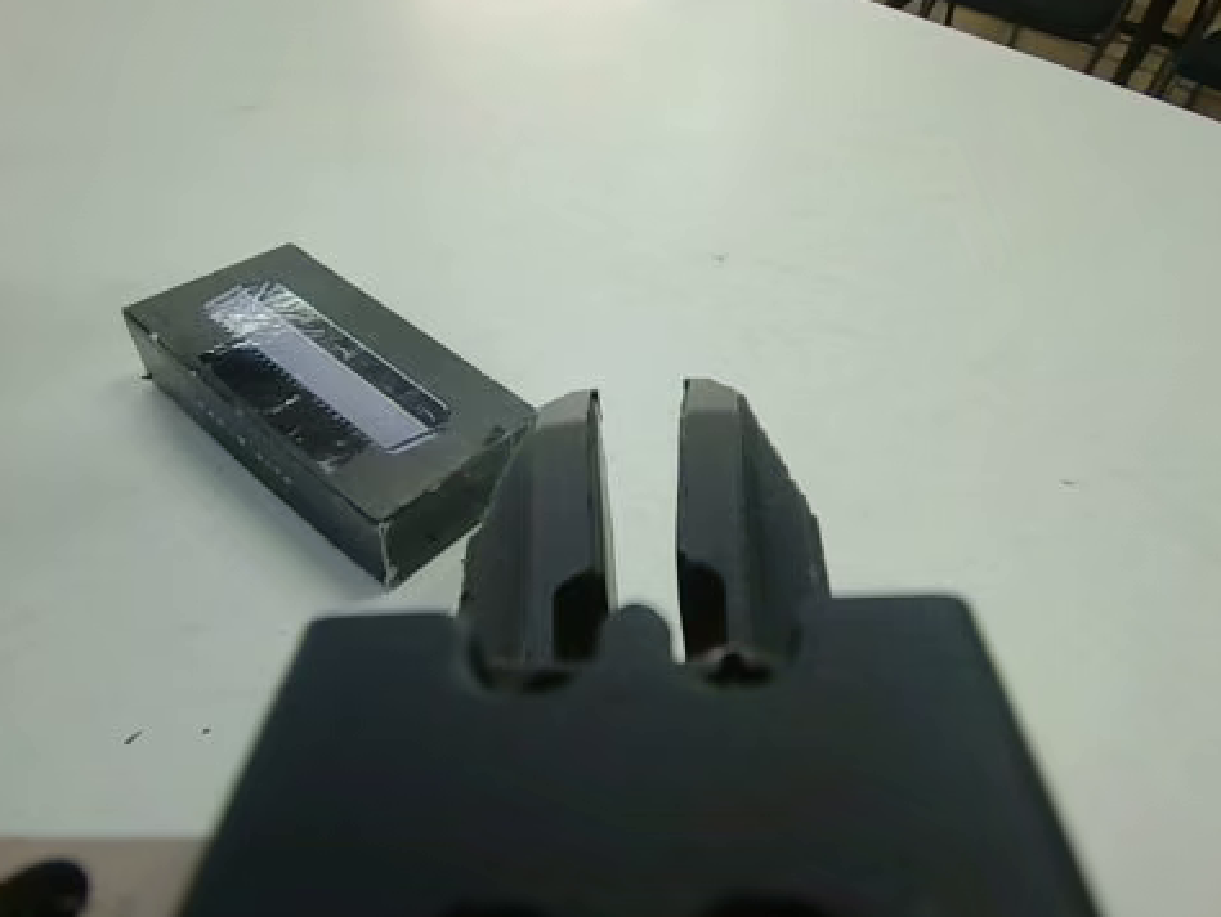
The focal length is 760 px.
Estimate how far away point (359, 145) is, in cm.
35.3
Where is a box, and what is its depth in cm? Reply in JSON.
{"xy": [349, 408], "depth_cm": 20.4}
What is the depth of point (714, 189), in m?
0.36
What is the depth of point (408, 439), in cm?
19.8
